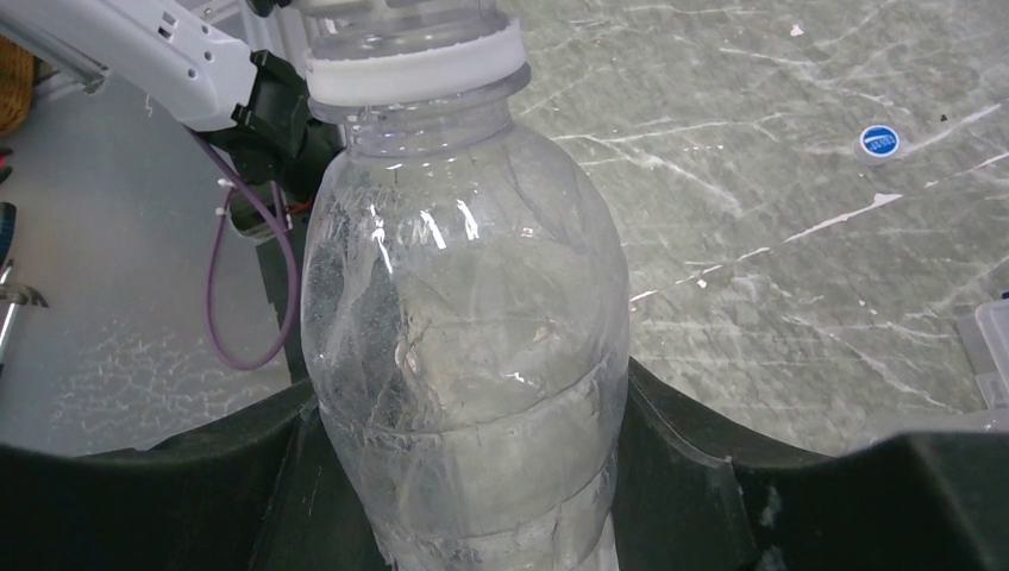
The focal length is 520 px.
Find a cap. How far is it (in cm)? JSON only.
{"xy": [877, 143], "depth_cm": 42.3}
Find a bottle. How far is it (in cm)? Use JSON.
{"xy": [464, 294], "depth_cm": 7.5}
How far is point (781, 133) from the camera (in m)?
0.455
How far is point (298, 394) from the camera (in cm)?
9.9
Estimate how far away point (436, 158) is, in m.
0.073
